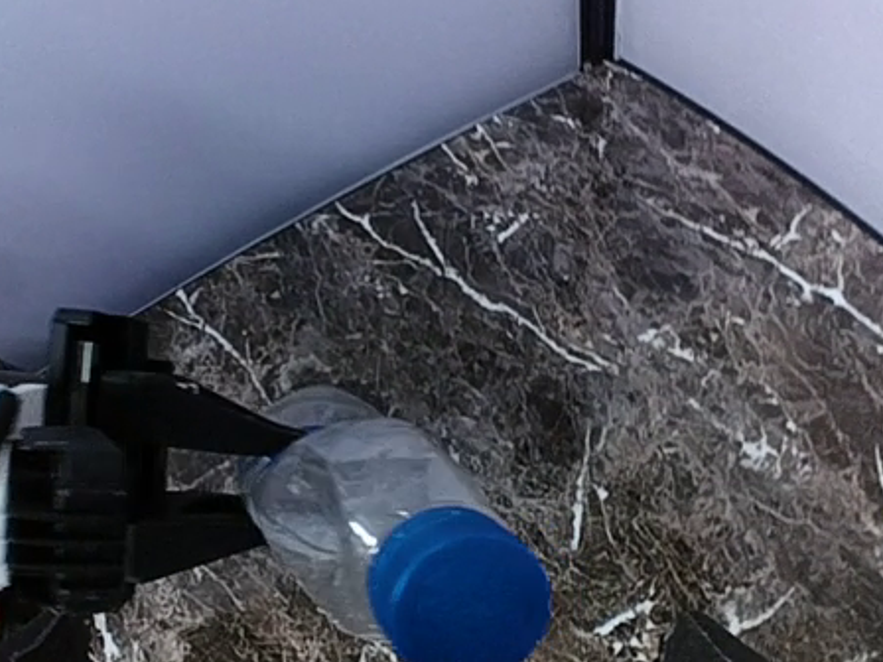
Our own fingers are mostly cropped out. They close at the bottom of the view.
(1) Teleop check — nudging the hand 1 centimetre forward, would it still be short of the bottle at (385, 560)?
Solution: yes
(2) Should the hand be moved left or right to match up with the blue cap?
Solution: right
